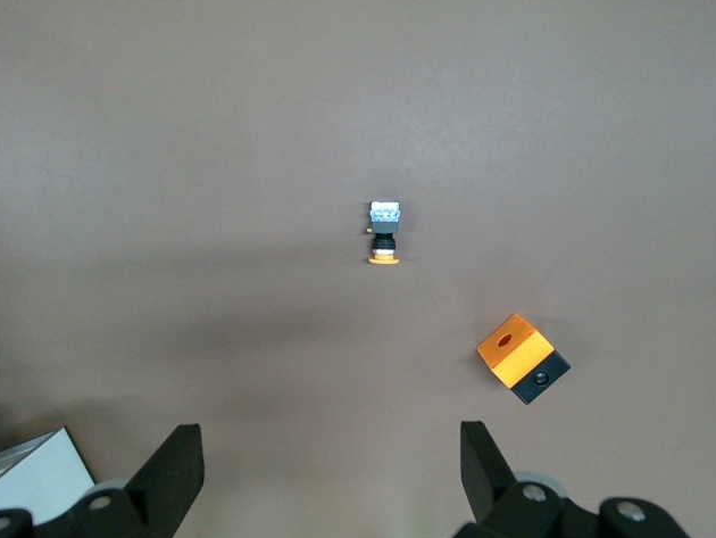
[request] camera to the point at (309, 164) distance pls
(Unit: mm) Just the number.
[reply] 547
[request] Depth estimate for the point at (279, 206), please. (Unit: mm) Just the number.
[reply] 558
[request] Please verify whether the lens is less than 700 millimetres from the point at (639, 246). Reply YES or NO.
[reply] YES
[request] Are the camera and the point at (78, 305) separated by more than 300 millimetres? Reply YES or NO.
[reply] YES
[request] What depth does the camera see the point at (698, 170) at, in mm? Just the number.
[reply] 542
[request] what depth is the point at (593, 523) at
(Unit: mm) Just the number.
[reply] 99
